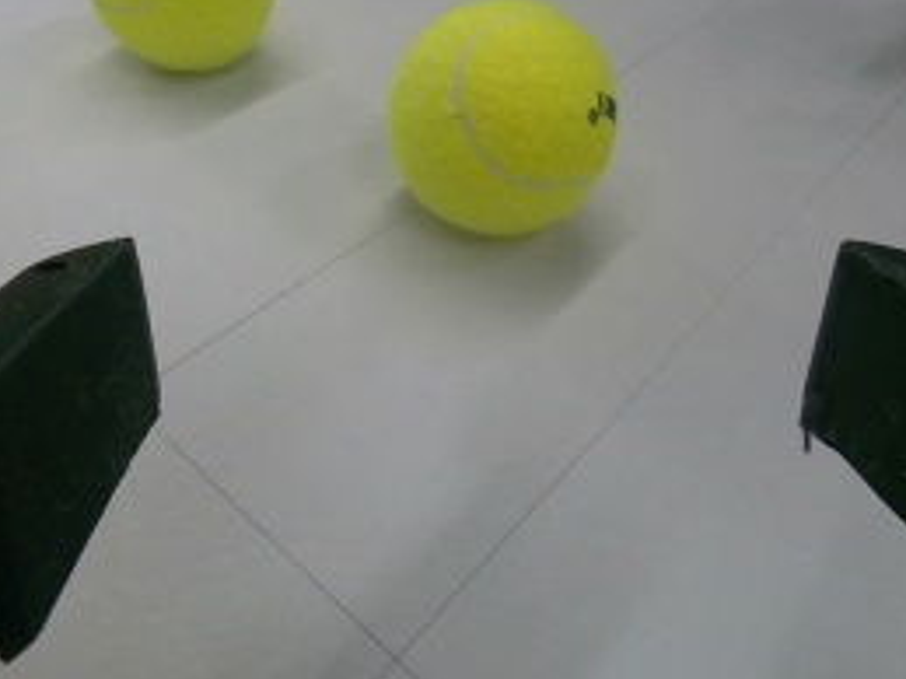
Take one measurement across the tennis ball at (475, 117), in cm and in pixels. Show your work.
Actual size ≈ 6.2 cm
Endpoints: (390, 117), (617, 117)
Size in the image = 617 − 390 = 227 px
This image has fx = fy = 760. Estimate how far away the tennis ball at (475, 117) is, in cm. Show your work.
Distance = focal length × actual size ÷ size in the image = 760 × 6.2 ÷ 227 = 20.8 cm
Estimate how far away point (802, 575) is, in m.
0.17
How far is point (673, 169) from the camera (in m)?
0.27
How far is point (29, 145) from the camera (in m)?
0.24
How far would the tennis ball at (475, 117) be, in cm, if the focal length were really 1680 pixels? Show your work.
Distance = focal length × actual size ÷ size in the image = 1680 × 6.2 ÷ 227 = 45.9 cm
